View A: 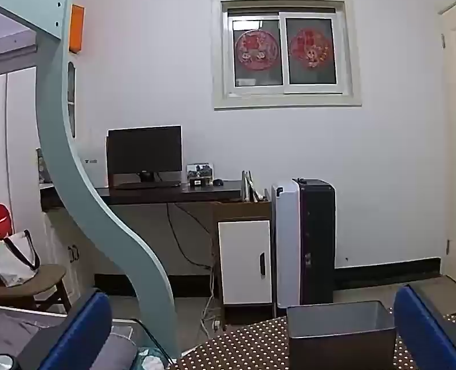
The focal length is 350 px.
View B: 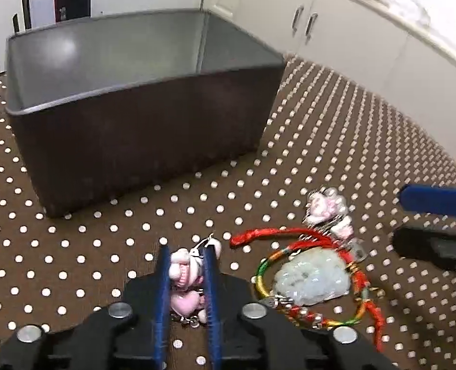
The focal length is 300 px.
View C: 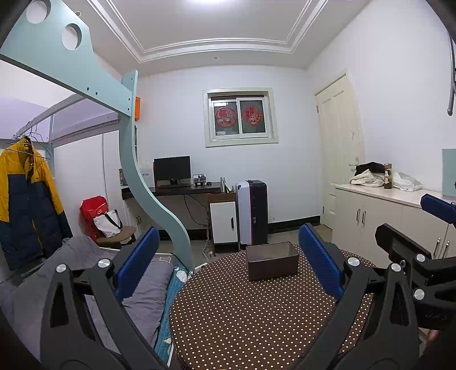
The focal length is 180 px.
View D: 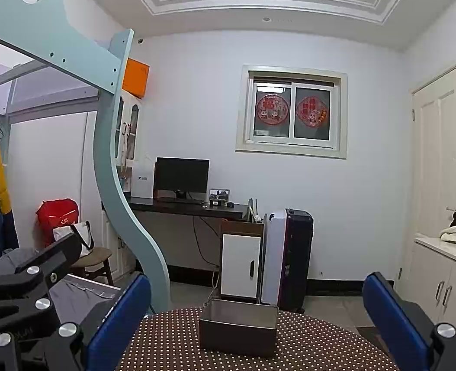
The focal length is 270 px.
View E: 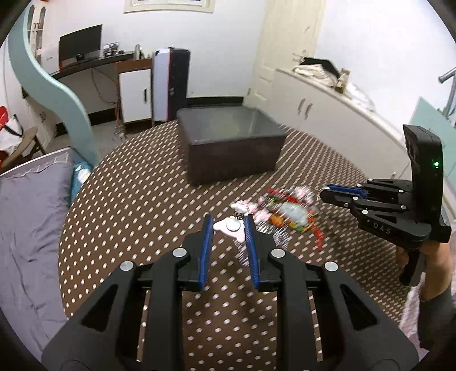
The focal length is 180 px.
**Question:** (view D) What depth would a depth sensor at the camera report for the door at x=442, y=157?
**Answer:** Roughly 1.58 m.

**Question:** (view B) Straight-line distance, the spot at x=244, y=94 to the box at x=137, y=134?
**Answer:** Roughly 0.06 m.

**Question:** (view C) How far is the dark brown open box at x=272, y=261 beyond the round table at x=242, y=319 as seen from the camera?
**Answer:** Roughly 0.14 m.

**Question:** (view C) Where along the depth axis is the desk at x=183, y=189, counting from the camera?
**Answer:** Roughly 2.03 m.

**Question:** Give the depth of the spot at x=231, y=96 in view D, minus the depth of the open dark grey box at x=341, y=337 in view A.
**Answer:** 2.09 m.

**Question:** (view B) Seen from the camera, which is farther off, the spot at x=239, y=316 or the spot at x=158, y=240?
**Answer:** The spot at x=158, y=240.

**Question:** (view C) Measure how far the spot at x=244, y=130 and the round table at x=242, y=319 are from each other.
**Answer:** Roughly 2.43 m.

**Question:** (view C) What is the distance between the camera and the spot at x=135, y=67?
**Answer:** Roughly 1.93 m.

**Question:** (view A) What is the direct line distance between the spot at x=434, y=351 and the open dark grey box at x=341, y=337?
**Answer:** Roughly 0.35 m.

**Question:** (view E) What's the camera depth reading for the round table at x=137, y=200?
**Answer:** Roughly 0.20 m.

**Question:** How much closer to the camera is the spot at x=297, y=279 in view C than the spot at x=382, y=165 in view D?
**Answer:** 1.84 m.

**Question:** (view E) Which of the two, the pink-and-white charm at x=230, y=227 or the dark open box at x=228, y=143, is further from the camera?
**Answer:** The dark open box.

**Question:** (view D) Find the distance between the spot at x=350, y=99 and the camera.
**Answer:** Roughly 2.30 m.

